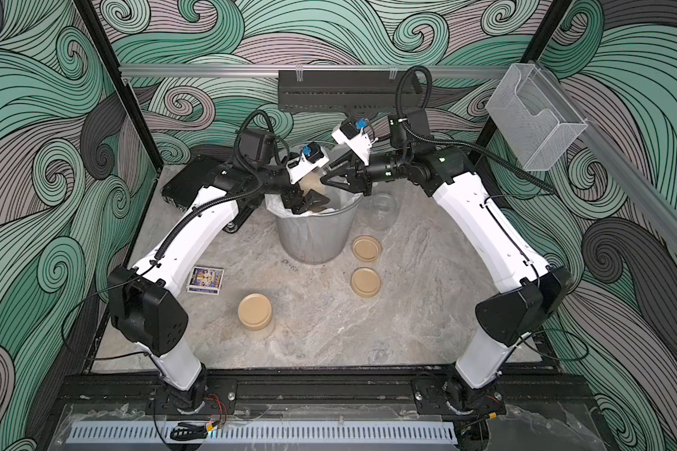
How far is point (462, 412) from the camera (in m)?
0.720
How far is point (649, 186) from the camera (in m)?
0.627
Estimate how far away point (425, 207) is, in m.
1.109
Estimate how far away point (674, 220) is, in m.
0.575
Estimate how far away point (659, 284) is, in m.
0.621
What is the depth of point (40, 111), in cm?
71.2
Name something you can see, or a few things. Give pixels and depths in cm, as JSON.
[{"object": "black base mounting rail", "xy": [413, 393], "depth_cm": 75.2}, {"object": "small colourful card box", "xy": [203, 279], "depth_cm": 91.9}, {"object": "white slotted cable duct", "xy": [137, 431], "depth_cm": 71.2}, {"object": "silver mesh waste bin", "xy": [315, 239], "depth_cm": 85.9}]
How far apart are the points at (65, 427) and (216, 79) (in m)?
0.955
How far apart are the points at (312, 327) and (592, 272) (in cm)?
67.8
